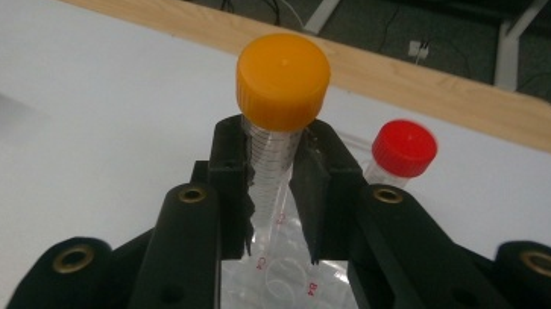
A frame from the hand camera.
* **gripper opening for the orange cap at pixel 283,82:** 0.6 inches
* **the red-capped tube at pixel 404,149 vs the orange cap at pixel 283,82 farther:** the red-capped tube
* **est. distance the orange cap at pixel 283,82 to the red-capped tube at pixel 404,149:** 3.3 inches
